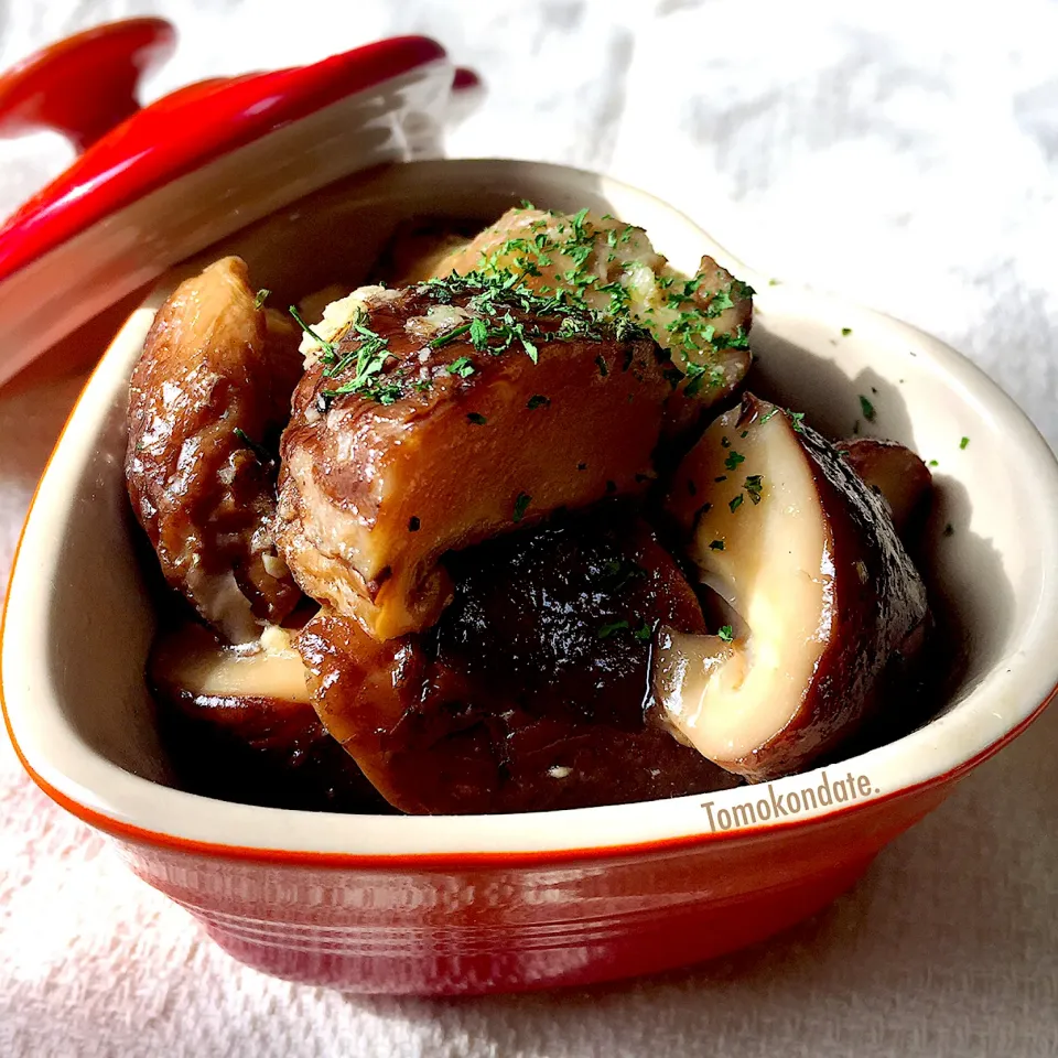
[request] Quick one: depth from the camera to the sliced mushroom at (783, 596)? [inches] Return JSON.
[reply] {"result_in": 7.7}
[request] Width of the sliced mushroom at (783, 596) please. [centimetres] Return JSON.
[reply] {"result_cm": 2.8}
